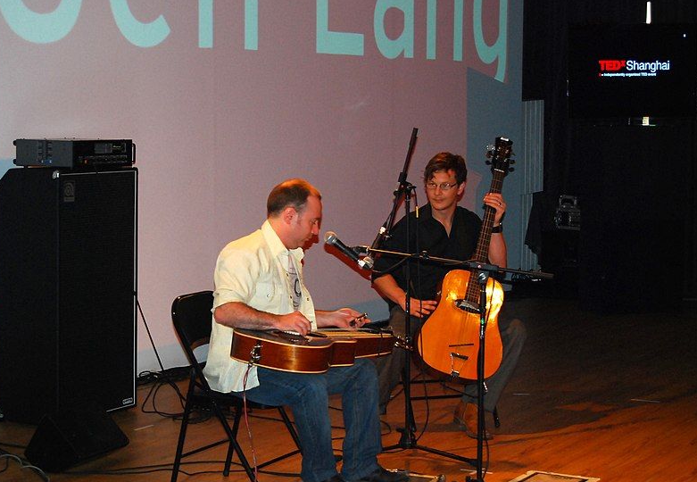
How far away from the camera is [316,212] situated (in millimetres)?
4269

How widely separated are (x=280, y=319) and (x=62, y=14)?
7.93 ft

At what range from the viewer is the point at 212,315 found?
13.8 ft

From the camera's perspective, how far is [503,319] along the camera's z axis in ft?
17.5

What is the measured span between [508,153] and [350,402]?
1461 mm

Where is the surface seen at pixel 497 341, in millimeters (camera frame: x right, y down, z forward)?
(689, 464, 4954)

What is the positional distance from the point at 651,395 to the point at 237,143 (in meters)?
2.84

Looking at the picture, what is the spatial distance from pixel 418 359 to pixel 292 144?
2.44m

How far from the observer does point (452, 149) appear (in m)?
8.55

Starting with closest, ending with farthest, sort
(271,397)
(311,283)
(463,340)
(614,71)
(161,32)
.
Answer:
(271,397) < (463,340) < (161,32) < (311,283) < (614,71)

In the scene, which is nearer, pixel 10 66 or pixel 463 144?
pixel 10 66

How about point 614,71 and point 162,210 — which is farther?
point 614,71

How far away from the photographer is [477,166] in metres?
8.87

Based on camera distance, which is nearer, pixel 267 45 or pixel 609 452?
pixel 609 452

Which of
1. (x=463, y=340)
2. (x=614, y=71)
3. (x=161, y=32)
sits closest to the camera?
(x=463, y=340)

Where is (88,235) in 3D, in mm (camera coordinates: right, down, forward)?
(-1266, -28, 5219)

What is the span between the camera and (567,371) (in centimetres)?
660

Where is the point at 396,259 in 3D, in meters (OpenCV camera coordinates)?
(0.24, 0.09, 5.40)

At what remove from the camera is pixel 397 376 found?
5.30 m

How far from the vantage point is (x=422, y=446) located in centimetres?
481

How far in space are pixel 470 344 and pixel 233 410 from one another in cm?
145

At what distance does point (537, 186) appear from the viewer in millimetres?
9826

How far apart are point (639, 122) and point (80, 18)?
4.79 metres
